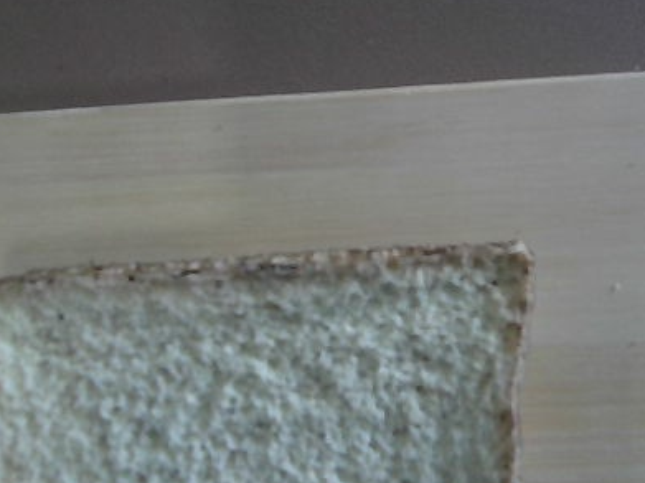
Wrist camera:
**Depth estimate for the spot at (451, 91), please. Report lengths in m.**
0.158 metres

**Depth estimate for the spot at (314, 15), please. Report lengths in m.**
0.174 metres

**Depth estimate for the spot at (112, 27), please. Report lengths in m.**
0.183 metres

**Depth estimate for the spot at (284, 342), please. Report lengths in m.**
0.152 metres

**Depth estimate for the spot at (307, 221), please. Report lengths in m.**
0.163 metres

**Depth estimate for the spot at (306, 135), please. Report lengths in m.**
0.163 metres

